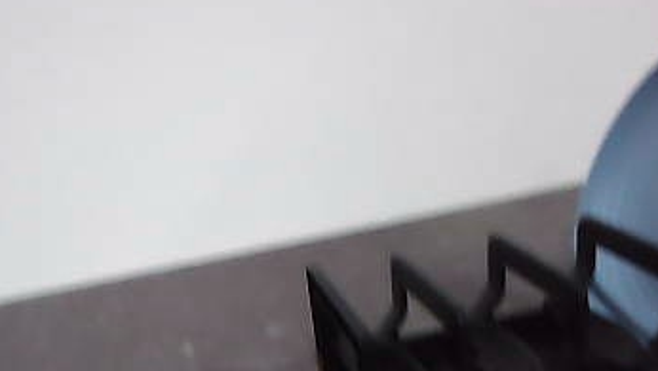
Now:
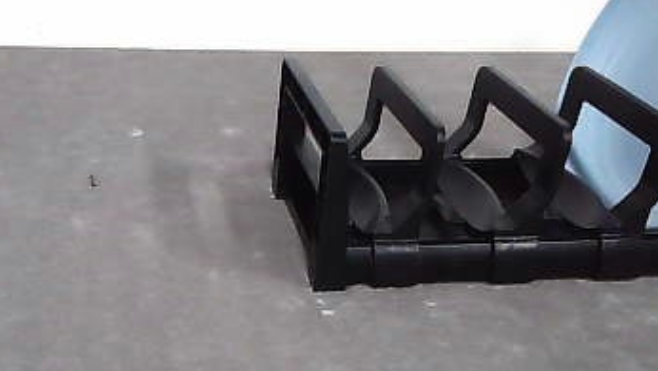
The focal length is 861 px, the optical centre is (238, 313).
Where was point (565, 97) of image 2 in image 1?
[579, 245]
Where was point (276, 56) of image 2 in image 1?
[307, 251]
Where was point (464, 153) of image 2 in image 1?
[497, 314]
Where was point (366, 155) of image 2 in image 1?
[402, 336]
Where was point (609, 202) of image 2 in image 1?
[646, 337]
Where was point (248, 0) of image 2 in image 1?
[269, 203]
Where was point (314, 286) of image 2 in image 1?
out of view
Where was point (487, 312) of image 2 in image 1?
out of view
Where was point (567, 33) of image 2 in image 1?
[575, 166]
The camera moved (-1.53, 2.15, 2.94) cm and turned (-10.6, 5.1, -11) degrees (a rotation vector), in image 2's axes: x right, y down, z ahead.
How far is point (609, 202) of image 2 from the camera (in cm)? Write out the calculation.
Match in image 1: (646, 337)
Lens distortion: small
Corrected for the turn = (646, 337) rotated by (10.6, -5.1, 11) degrees = (561, 248)
Disparity in x = 561 - 609 = -48 px
Pixels from centre = 561 - 238 = 323 px
Depth = (focal length * move right - pixels from centre * move ahead) / disparity = (861 * (-1.53) - 323 * 2.94) / (-48) = (-1317.33 - 949.62) / (-48) = -2266.95 / (-48) = 47.2 cm
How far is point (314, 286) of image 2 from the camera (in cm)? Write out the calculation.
Match in image 1: out of view, so can't triangulate
Estimated depth ≈ 41.3 cm
